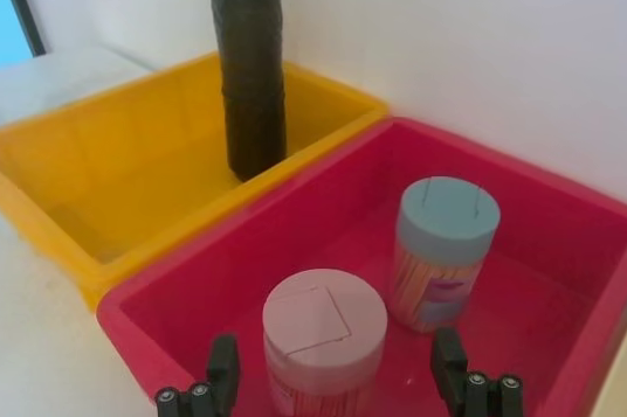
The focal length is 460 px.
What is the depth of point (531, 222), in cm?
28.4
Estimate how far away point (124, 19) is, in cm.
52.1
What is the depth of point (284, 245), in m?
0.28
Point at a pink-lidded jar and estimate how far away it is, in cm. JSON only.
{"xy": [323, 317], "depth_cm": 18.0}
